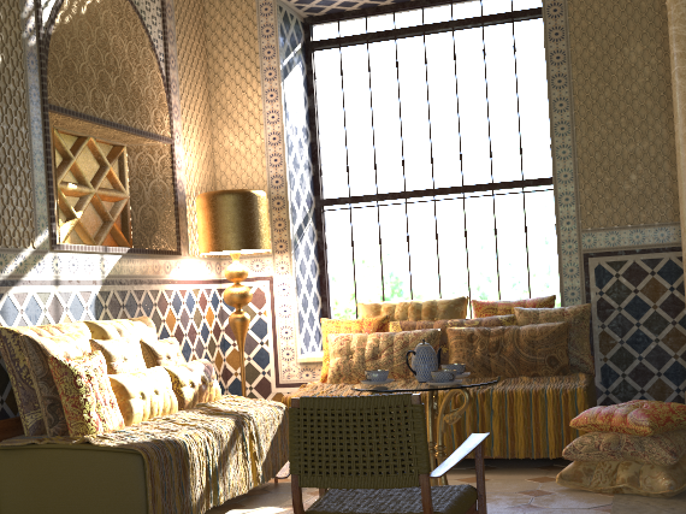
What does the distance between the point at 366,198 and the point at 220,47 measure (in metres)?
2.37

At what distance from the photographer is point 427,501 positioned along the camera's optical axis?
467cm

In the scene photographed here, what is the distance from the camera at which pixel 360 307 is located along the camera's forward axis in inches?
443

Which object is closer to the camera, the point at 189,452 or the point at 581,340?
the point at 189,452

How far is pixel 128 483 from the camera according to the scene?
7052mm

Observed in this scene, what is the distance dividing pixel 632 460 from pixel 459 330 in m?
2.53

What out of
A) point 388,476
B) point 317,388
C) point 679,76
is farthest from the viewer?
point 317,388

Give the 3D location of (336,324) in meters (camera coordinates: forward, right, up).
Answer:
(11.05, -0.07, -0.70)

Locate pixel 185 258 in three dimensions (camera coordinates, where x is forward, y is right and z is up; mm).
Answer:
(11005, -1633, -13)

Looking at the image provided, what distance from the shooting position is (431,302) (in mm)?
11015

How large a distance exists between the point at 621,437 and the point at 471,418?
1.65 metres

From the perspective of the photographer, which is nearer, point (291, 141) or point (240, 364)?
point (240, 364)

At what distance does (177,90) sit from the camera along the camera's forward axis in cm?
1113

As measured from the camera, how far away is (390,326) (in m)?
10.9

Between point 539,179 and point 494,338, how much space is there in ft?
7.84

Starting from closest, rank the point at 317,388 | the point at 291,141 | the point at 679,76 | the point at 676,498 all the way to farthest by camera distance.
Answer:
the point at 676,498
the point at 679,76
the point at 317,388
the point at 291,141

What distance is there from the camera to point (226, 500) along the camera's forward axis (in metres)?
8.19

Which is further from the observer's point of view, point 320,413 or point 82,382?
point 82,382

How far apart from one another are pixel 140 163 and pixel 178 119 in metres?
0.77

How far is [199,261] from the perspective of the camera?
11326mm

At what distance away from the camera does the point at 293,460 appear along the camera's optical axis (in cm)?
484

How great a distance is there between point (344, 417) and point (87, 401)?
10.6ft

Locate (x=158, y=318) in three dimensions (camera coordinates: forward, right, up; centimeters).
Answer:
(1029, -180, -60)
